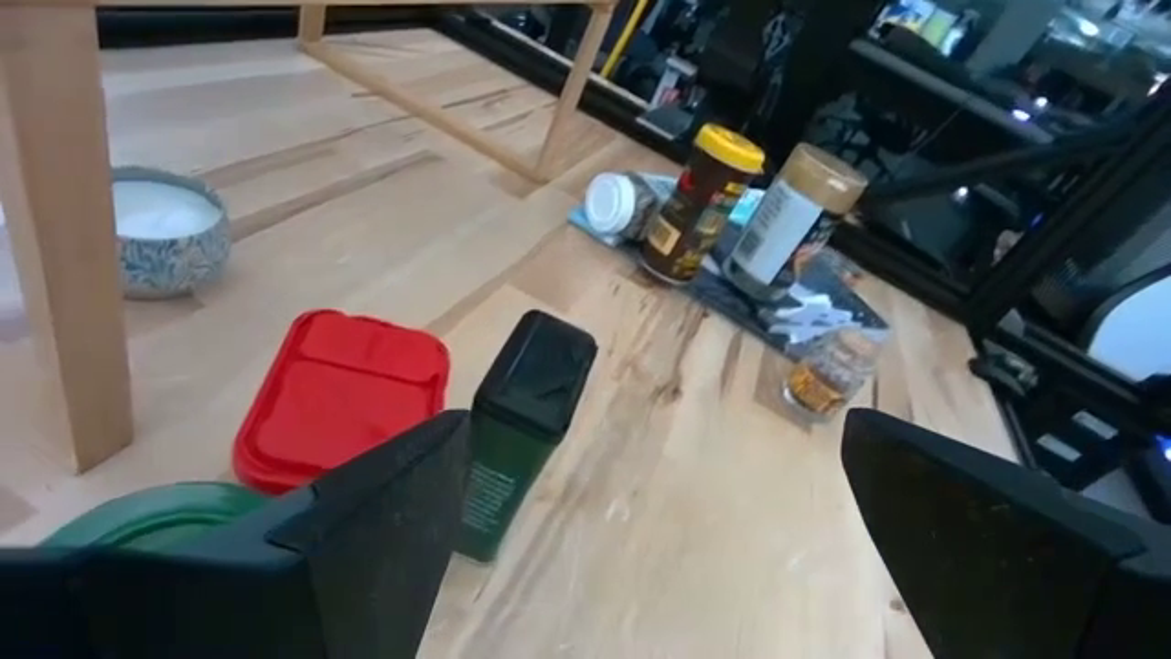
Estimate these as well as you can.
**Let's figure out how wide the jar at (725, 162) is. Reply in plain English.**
Approximately 43mm.

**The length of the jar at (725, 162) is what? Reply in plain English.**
I make the jar at (725, 162) about 114mm.

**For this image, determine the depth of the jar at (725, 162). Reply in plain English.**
It's 393mm away.

